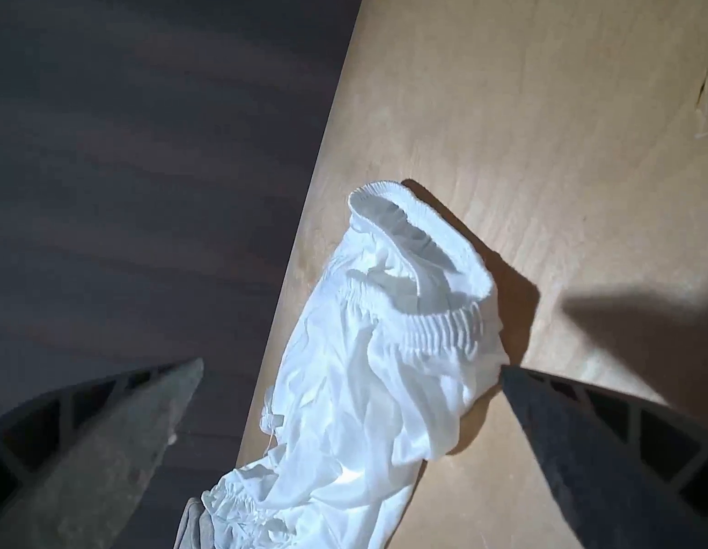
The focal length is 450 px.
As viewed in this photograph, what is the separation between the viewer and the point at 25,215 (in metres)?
0.886

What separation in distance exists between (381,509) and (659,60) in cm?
22.9

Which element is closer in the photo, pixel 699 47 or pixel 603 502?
pixel 603 502

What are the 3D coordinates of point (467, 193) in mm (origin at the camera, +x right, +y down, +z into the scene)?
(57, -39, 219)

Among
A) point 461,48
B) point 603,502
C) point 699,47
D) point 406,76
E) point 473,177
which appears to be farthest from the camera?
point 406,76

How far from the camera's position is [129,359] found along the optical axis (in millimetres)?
1100

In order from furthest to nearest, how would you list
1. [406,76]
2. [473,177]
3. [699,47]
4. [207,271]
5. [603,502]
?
1. [207,271]
2. [406,76]
3. [473,177]
4. [699,47]
5. [603,502]

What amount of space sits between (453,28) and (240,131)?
0.763m

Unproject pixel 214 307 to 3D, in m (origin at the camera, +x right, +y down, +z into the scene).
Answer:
(-0.345, 0.087, 1.102)

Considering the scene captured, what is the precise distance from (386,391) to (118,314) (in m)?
1.001

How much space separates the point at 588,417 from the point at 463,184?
164 mm

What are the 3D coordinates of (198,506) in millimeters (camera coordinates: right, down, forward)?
(-169, 255, 475)

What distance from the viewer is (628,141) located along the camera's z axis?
13.8 centimetres

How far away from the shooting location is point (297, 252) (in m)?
0.502

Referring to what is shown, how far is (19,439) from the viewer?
6.8 centimetres

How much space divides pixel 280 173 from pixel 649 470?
99.2 centimetres

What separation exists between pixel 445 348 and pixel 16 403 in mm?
1323

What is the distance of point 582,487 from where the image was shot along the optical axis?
3.07 inches

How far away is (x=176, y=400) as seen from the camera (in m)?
0.102

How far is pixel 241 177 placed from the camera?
0.979m

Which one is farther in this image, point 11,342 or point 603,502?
point 11,342

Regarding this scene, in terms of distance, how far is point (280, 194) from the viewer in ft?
3.350

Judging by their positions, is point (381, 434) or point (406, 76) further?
point (406, 76)
